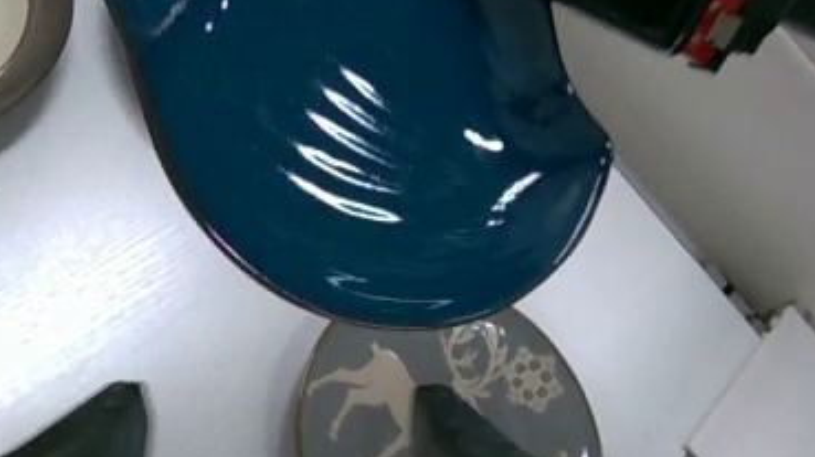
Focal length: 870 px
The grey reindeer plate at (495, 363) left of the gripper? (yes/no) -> no
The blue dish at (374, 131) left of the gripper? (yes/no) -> no
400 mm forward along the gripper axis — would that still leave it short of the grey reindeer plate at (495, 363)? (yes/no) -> no
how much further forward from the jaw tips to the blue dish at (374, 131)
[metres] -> 0.119
